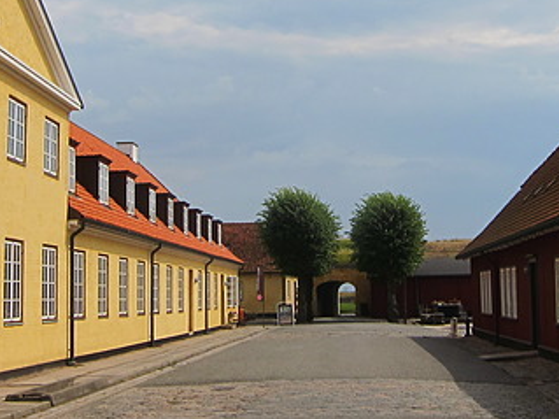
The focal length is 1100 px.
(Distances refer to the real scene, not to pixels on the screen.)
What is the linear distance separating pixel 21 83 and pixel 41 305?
448cm

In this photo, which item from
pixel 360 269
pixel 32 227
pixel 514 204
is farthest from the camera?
pixel 360 269

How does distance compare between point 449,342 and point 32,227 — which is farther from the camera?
point 449,342

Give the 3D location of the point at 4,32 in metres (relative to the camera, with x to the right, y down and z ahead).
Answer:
(-5.07, -3.27, 20.44)

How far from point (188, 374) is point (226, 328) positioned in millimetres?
28754

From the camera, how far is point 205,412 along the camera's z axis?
14.9 meters

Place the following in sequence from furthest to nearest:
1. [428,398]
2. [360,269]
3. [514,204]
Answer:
[360,269]
[514,204]
[428,398]

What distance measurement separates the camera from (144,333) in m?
32.3

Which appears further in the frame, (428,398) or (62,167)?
(62,167)

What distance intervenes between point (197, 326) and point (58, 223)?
1983cm

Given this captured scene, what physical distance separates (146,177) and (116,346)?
46.5 feet

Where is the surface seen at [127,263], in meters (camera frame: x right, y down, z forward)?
(-4.09, 1.44, 30.00)

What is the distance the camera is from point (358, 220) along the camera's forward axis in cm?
6693

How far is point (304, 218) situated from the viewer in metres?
64.8

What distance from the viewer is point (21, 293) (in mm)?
21429

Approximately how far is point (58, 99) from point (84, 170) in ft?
19.4

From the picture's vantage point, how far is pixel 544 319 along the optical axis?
24.8 meters

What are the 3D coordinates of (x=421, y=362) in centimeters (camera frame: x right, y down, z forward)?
(318, 340, 2474)

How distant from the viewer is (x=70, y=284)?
80.3ft

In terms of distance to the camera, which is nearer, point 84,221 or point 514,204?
point 84,221

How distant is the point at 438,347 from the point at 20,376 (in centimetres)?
1390

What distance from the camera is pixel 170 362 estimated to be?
25.8m

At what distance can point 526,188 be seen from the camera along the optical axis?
31436 millimetres
